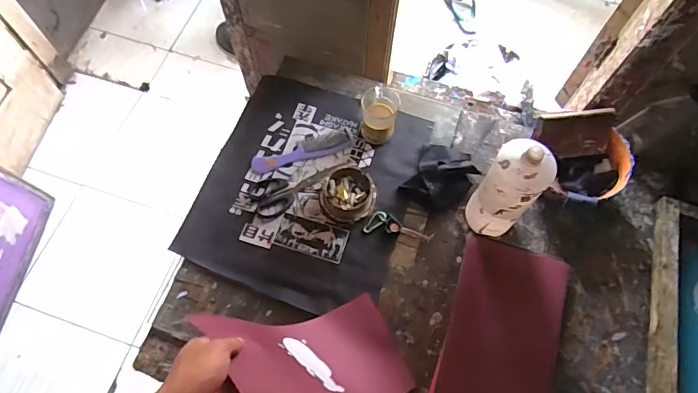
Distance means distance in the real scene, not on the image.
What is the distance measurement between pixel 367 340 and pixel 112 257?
111.2cm

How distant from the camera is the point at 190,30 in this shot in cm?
181.1

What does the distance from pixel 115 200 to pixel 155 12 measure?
783 mm

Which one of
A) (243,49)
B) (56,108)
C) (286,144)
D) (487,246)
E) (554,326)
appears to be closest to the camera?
(554,326)

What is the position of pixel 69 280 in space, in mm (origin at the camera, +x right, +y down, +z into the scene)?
(-882, 264, 1477)

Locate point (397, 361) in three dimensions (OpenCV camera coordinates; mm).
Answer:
(77, 259, 737)

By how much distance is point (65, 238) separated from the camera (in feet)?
4.944

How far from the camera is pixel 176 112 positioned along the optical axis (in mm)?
1704

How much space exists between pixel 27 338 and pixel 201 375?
4.135 ft

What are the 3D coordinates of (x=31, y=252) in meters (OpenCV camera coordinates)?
(-0.985, 0.172, 1.449)

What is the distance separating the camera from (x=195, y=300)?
0.782 m

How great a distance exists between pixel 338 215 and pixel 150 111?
117.4 cm

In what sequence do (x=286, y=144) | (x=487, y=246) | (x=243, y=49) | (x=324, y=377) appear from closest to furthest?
1. (x=324, y=377)
2. (x=487, y=246)
3. (x=286, y=144)
4. (x=243, y=49)

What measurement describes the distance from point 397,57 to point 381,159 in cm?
91.3

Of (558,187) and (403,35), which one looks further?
(403,35)

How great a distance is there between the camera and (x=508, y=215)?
0.730 metres

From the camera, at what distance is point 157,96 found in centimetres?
171.7

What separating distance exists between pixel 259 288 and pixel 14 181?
1.044m

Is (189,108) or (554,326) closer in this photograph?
(554,326)

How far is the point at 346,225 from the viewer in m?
0.823

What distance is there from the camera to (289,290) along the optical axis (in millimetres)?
786

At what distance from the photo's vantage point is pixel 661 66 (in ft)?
2.487

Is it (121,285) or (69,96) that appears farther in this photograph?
(69,96)
